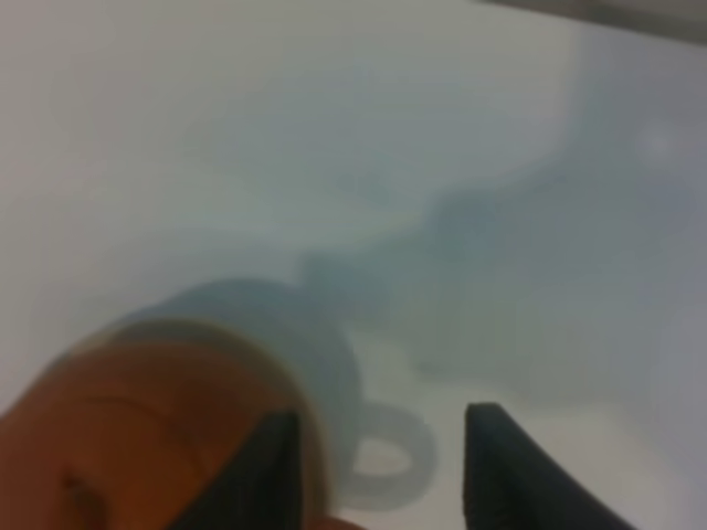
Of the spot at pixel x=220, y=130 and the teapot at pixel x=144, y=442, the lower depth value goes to the teapot at pixel x=144, y=442.
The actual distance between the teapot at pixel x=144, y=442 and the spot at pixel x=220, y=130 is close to 11.8 centimetres.
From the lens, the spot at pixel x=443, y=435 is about 21.7 centimetres away.
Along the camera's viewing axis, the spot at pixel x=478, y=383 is 21.9 centimetres out.
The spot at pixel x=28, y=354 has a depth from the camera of 22.6 centimetres.
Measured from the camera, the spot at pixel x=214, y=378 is 18.2 centimetres away.
